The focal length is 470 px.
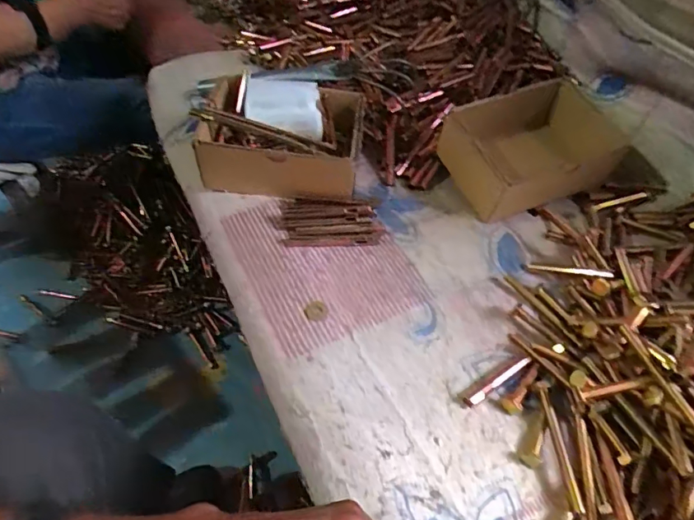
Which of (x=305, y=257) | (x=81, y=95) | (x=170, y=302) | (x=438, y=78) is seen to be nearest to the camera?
(x=305, y=257)

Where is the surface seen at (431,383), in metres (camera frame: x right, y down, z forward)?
(0.079, 0.115, 0.435)

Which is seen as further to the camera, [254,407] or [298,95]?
[254,407]

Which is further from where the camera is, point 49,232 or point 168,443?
point 49,232

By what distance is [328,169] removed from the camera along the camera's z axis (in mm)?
529

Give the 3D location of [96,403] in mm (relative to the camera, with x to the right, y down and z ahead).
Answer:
(-473, 271, 882)

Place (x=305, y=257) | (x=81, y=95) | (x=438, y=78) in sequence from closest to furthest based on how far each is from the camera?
(x=305, y=257)
(x=438, y=78)
(x=81, y=95)

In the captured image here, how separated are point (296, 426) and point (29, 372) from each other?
0.751m

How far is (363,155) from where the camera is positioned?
615mm

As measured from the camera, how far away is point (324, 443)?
38.8 cm

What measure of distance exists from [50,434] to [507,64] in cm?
99.5

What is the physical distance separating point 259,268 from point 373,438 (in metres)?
0.214

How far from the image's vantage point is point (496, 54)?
69.9 cm

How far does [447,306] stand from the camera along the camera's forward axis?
494 mm

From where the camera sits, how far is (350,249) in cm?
52.1

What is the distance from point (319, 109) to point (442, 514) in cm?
43.4

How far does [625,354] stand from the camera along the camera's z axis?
0.412 metres

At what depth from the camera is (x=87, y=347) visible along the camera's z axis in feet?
3.068

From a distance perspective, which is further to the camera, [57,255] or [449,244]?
[57,255]

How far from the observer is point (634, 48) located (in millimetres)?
577

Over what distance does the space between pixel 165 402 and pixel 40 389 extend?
23.0cm

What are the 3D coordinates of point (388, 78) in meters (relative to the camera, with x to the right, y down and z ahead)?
(0.059, -0.253, 0.653)

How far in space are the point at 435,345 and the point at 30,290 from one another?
3.104ft
